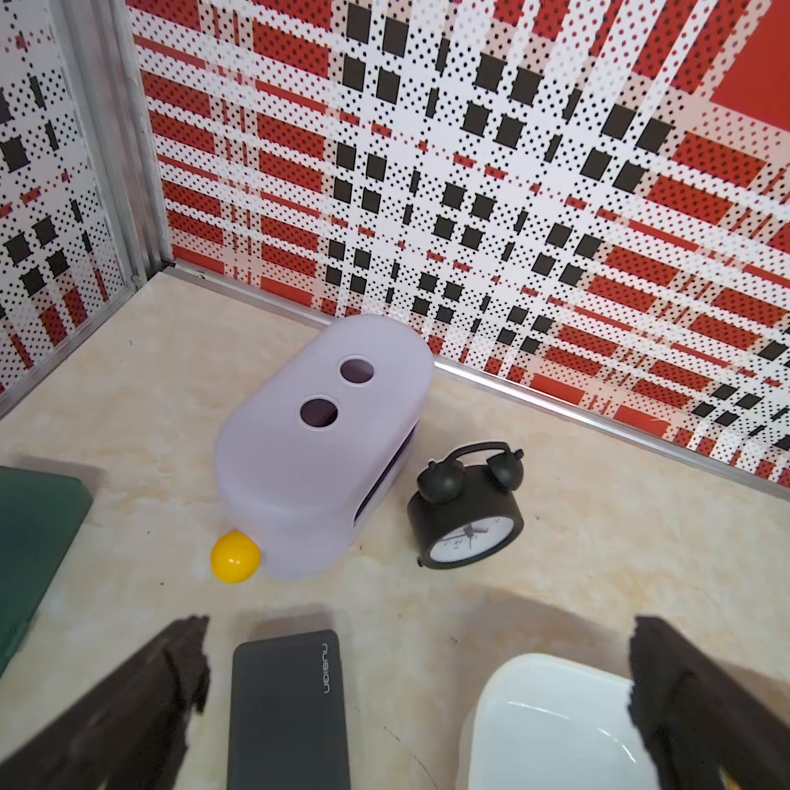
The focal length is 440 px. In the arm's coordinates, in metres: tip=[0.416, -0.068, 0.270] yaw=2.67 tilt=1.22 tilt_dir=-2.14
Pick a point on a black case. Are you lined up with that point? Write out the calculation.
Black case: pixel (286, 744)
Going straight down, the gripper lands at: (310, 758)
Error right in the image ≈ -0.015 m
Error up in the image ≈ 0.006 m
Image right, in the arm's axes = (cos(yaw), sin(yaw)) = (cos(2.67), sin(2.67)) = (-0.891, 0.454)
Image up, in the arm's axes = (-sin(yaw), cos(yaw)) = (-0.454, -0.891)
Move = error right × image right + error up × image up = -0.015 × (-0.891, 0.454) + 0.006 × (-0.454, -0.891) = (0.011, -0.012) m
Goal = tip + move = (0.416, -0.068) + (0.011, -0.012) = (0.427, -0.080) m
Distance to move = √(0.011² + (-0.012)²) = 0.016 m
Lined up (within 0.02 m)? 0.016 < 0.02, so yes
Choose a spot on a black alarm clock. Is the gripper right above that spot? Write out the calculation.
Black alarm clock: pixel (461, 508)
Going straight down, the gripper lands at: (310, 758)
Error right in the image ≈ 0.083 m
Error up in the image ≈ 0.132 m
Image right, in the arm's axes = (cos(yaw), sin(yaw)) = (cos(2.67), sin(2.67)) = (-0.891, 0.454)
Image up, in the arm's axes = (-sin(yaw), cos(yaw)) = (-0.454, -0.891)
Move = error right × image right + error up × image up = 0.083 × (-0.891, 0.454) + 0.132 × (-0.454, -0.891) = (-0.134, -0.080) m
Goal = tip + move = (0.416, -0.068) + (-0.134, -0.080) = (0.282, -0.148) m
Distance to move = √((-0.134)² + (-0.080)²) = 0.156 m
Lined up (within 0.02 m)? 0.156 ≥ 0.02, so no
